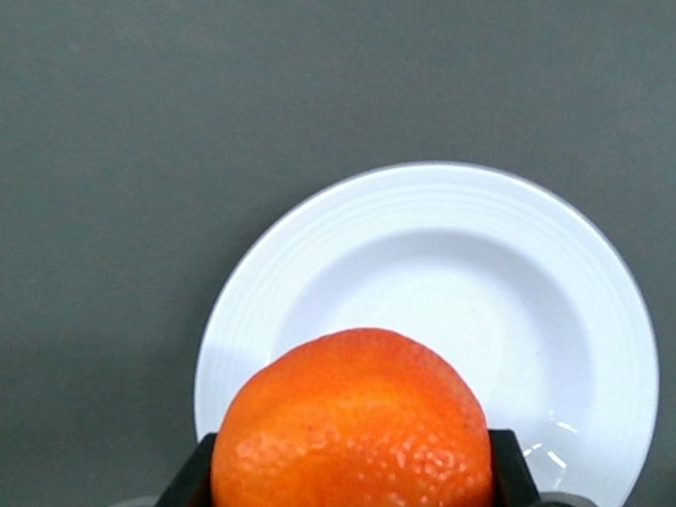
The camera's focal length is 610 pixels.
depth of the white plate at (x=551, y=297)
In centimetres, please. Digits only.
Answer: 28.9
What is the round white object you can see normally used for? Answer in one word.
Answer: Serving
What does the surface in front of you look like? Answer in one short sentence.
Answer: It is a plain, dark gray surface.
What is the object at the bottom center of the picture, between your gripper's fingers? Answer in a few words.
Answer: An orange citrus fruit
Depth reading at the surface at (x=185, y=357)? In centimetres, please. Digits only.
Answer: 31.4
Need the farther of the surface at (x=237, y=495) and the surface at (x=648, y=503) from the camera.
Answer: surface at (x=648, y=503)
